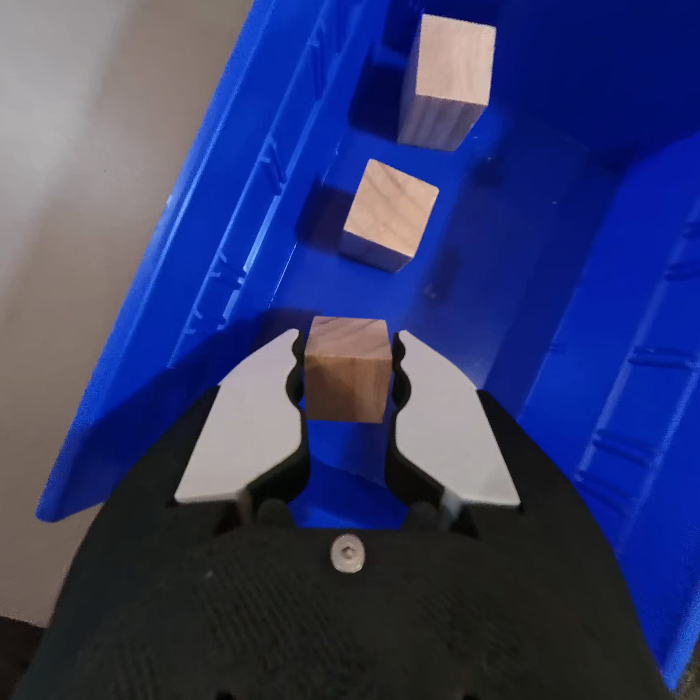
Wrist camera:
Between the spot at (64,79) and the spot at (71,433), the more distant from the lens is the spot at (64,79).
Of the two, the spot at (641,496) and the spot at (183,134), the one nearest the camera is the spot at (641,496).
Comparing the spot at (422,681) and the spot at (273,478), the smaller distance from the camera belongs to the spot at (422,681).
